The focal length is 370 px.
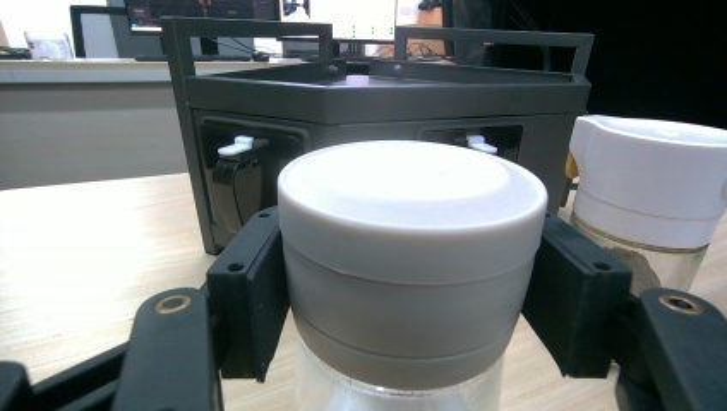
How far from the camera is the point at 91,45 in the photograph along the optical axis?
1.89 m

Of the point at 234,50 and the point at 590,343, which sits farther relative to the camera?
the point at 234,50

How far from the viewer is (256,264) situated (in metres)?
0.07

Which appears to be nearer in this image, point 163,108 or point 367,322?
point 367,322

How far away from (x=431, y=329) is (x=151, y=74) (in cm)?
158.3

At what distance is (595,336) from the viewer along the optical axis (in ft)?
0.24

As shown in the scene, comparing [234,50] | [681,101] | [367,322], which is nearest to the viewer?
[367,322]

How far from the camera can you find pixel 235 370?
0.248ft

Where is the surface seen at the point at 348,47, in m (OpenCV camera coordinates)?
(-0.078, -0.842, 1.964)

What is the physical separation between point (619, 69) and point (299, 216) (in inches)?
61.27

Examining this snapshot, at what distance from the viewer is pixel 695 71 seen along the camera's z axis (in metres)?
1.05

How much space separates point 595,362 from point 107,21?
2.48m

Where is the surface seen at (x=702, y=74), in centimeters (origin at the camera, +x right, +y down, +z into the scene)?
(94.9, -37.1, 104.0)

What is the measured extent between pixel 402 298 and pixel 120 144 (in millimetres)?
1637

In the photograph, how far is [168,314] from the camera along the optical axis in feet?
0.21

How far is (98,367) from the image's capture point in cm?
6.1

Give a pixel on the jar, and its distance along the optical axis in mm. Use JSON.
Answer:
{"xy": [412, 257], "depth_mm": 62}

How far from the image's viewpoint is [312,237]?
0.224 ft
